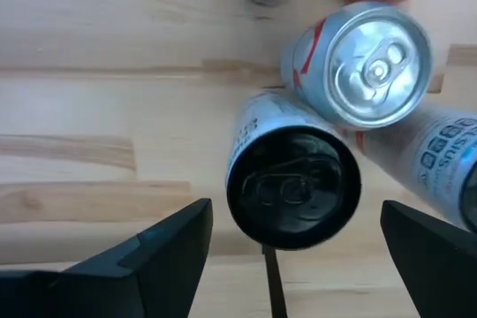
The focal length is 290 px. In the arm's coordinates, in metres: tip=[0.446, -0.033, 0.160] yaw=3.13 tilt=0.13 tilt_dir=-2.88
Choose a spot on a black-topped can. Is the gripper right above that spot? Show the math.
Black-topped can: at (295, 187)
Going straight down, the gripper lands at: (295, 206)
Error right in the picture ≈ 0.000 m
Error up in the picture ≈ 0.007 m
Picture right, in the arm's axes = (cos(yaw), sin(yaw)) = (cos(3.13), sin(3.13)) = (-1.000, 0.012)
Picture up, in the arm's axes = (-sin(yaw), cos(yaw)) = (-0.012, -1.000)
Move = error right · picture right + error up · picture up = 0.000 · (-1.000, 0.012) + 0.007 · (-0.012, -1.000) = (0.000, -0.007) m
New position = tip + move = (0.446, -0.033) + (0.000, -0.007) = (0.446, -0.040) m
Distance to move = √(0.000² + (-0.007)²) = 0.007 m
Lined up (within 0.02 m)? 0.007 < 0.02, so yes
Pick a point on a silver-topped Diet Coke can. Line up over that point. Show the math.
Silver-topped Diet Coke can: at (371, 66)
Going straight down, the gripper lands at: (295, 206)
Error right in the picture ≈ 0.041 m
Error up in the picture ≈ 0.053 m
Picture right, in the arm's axes = (cos(yaw), sin(yaw)) = (cos(3.13), sin(3.13)) = (-1.000, 0.012)
Picture up, in the arm's axes = (-sin(yaw), cos(yaw)) = (-0.012, -1.000)
Move = error right · picture right + error up · picture up = 0.041 · (-1.000, 0.012) + 0.053 · (-0.012, -1.000) = (-0.042, -0.053) m
New position = tip + move = (0.446, -0.033) + (-0.042, -0.053) = (0.404, -0.086) m
Distance to move = √((-0.042)² + (-0.053)²) = 0.068 m
Lined up before the move (within 0.02 m)? 0.068 ≥ 0.02, so no
